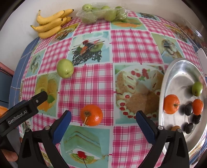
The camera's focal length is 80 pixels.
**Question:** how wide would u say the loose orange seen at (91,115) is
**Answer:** 3.6cm

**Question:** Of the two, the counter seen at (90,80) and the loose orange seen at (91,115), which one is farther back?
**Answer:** The counter

